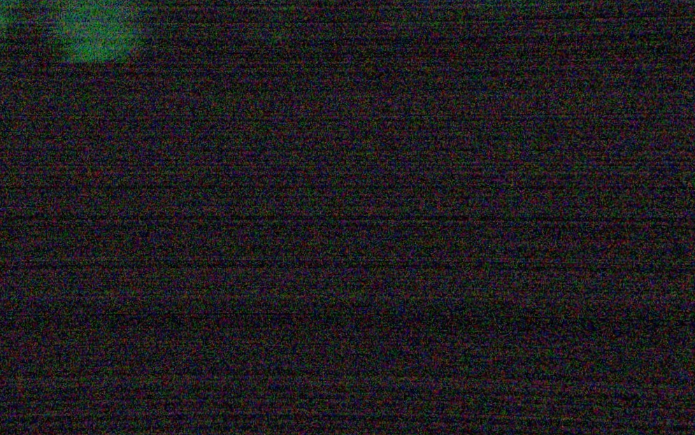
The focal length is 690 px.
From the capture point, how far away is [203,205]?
1529cm

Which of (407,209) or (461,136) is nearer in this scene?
(407,209)

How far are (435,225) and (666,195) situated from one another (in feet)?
11.9

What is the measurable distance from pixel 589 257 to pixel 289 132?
8650 mm

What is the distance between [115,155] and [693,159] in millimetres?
13549

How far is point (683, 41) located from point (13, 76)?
72.1ft

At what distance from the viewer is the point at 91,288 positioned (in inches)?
331

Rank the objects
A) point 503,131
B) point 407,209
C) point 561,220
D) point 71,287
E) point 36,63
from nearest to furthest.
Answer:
point 71,287, point 561,220, point 407,209, point 503,131, point 36,63

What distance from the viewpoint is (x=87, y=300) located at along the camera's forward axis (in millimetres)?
7674

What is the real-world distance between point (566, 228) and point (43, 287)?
825 cm

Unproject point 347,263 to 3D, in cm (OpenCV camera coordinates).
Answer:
(-4, 67, 1070)

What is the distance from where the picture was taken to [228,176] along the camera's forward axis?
51.8ft

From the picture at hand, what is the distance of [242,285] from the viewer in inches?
361

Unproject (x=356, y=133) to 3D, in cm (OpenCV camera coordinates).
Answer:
(17, -191, 1638)

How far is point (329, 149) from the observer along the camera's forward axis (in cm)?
1639

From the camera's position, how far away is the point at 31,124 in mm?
23325

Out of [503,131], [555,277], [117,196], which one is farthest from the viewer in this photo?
[117,196]

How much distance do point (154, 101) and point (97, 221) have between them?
351 inches

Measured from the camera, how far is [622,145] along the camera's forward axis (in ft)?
43.7

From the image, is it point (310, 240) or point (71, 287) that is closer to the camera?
point (71, 287)

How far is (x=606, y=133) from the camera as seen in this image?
13593mm

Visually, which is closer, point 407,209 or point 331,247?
point 331,247

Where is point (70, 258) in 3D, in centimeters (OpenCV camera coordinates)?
(-468, 69, 1114)
